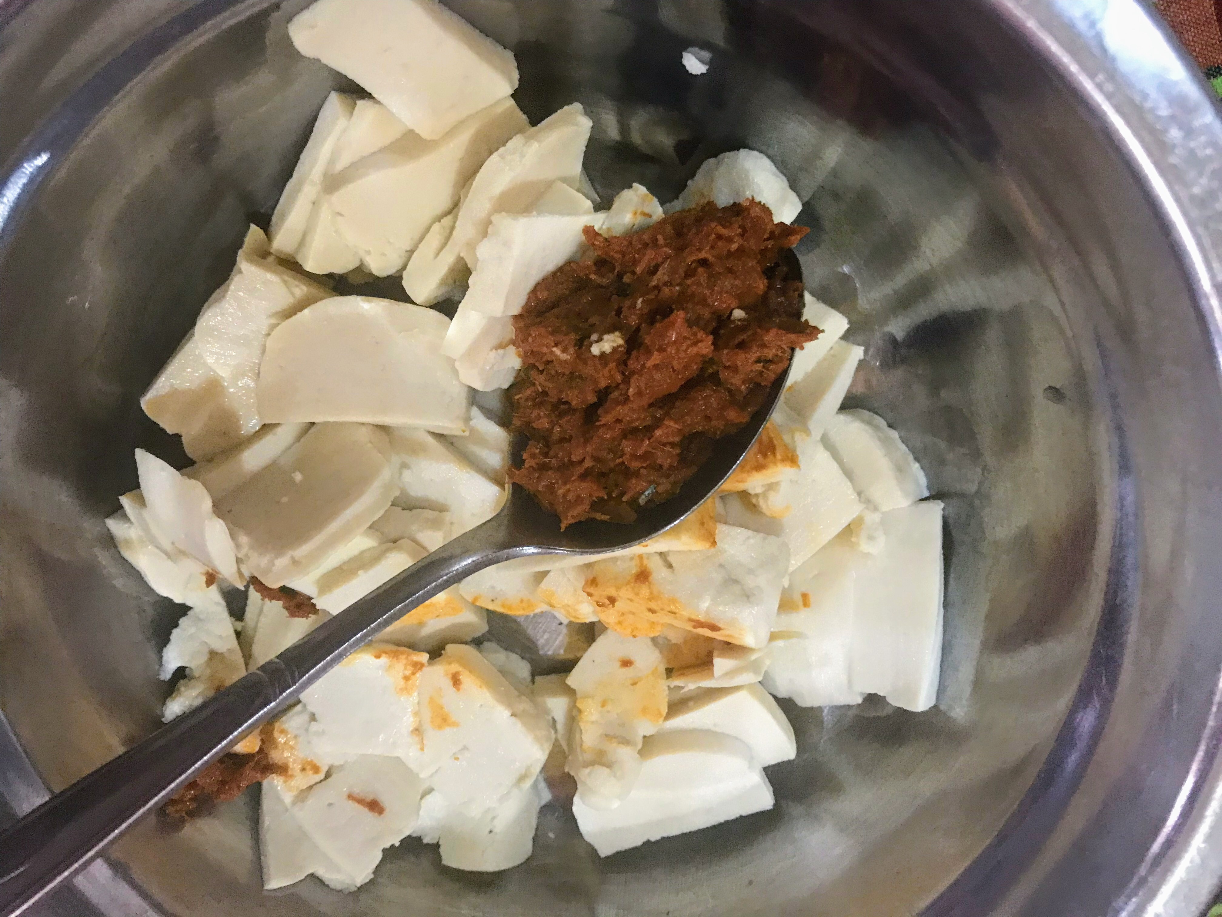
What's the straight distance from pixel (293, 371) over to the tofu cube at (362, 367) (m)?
0.011
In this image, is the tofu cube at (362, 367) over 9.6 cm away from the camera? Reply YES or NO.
YES
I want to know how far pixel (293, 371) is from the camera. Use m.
0.148
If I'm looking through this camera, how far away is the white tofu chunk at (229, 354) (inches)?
5.8
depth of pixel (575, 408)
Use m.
0.138
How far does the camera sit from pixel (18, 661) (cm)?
13.6
